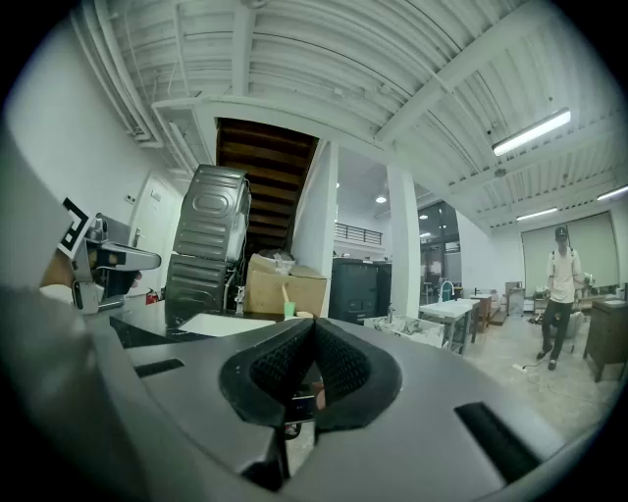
- point [428, 136] camera depth (m): 1.4
- point [360, 218]/point [415, 230] farther from lens: point [360, 218]
- depth to point [327, 272] (m): 1.3
- estimated 3D distance, point [284, 232] to point [327, 272] (m): 1.8
- point [349, 157] z distance from camera (m): 2.4
- depth reading for point [216, 161] (m): 1.7
